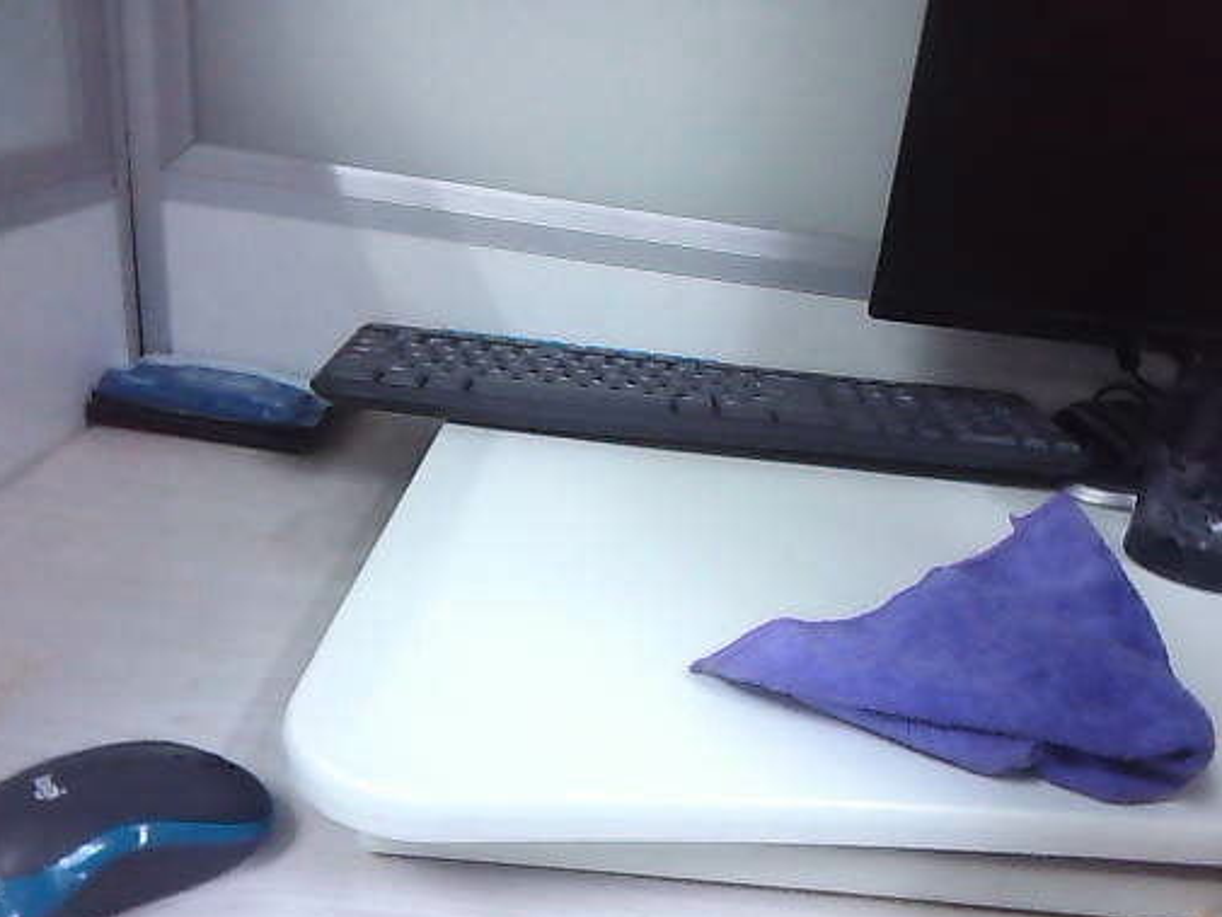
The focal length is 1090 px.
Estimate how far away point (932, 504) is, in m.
0.60
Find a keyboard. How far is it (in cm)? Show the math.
Pixel: (492, 381)
Edge pixels: (327, 363), (1080, 446)
Span in the image = √((1080 - 327)² + (446 - 363)²) = 758 px
Physical span ≈ 43.0 cm
Depth = focal length × physical span / span in the image = 1090 × 43.0 / 758 = 61.8 cm
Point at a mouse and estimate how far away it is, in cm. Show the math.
Pixel: (93, 833)
Edge pixels: (65, 755), (125, 909)
Span in the image = √((125 - 65)² + (909 - 755)²) = 165 px
Physical span ≈ 5.1 cm
Depth = focal length × physical span / span in the image = 1090 × 5.1 / 165 = 33.7 cm
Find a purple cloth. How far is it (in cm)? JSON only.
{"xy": [1017, 664], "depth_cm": 37.6}
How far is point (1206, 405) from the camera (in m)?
0.52
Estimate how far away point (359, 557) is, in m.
0.56
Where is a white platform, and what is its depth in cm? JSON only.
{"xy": [497, 702], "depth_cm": 36.4}
